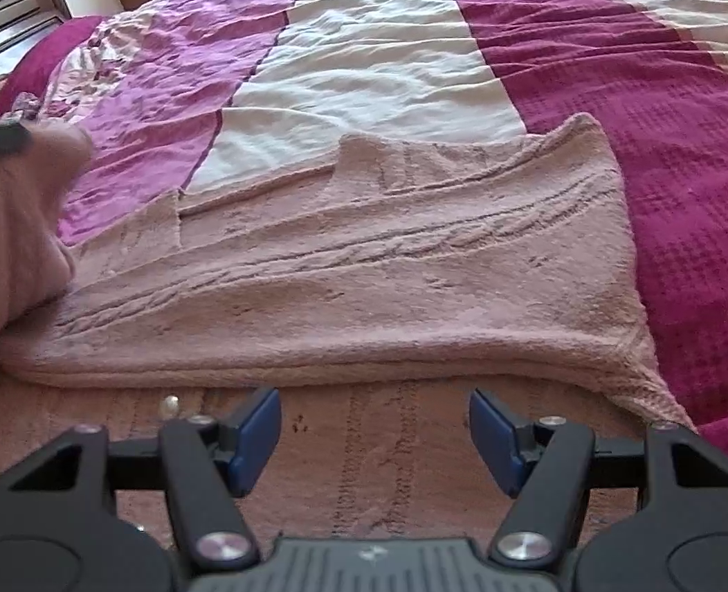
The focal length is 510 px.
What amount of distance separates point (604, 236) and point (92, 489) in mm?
199

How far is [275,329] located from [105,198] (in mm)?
363

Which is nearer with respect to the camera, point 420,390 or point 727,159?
point 420,390

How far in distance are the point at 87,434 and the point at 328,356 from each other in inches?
5.22

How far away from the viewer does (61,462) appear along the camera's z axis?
0.245 feet

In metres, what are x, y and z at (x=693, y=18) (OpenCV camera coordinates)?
(0.315, -0.262, 0.365)

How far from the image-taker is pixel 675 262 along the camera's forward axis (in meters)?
0.196

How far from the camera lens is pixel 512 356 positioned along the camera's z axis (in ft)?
0.589

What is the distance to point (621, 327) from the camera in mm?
166

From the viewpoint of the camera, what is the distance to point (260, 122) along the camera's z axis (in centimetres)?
47.9

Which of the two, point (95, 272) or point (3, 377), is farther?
point (95, 272)

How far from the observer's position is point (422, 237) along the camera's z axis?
0.253m

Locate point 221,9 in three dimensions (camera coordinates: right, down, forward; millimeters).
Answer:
(-322, -636, 995)

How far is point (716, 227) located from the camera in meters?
0.199

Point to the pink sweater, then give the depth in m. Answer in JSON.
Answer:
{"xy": [339, 262], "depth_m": 0.256}

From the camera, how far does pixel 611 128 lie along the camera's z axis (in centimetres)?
29.0

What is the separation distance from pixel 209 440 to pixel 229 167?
1.233ft

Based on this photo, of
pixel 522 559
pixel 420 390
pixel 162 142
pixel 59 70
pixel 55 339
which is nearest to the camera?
pixel 522 559
